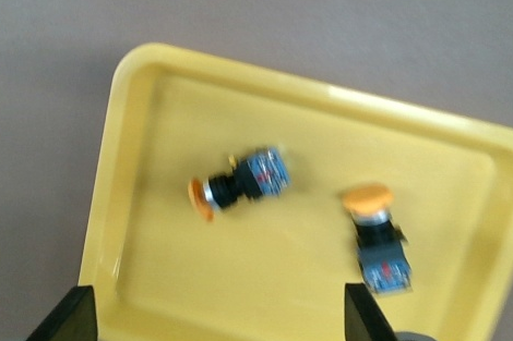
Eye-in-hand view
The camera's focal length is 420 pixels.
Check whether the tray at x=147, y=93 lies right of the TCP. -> no
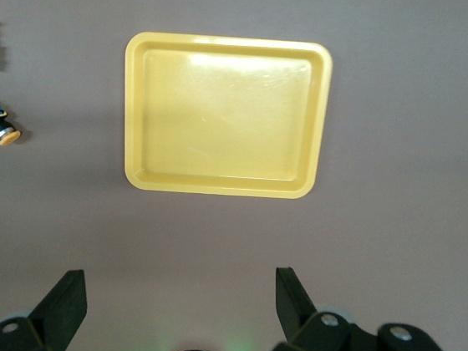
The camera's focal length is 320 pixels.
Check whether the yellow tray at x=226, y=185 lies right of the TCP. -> yes
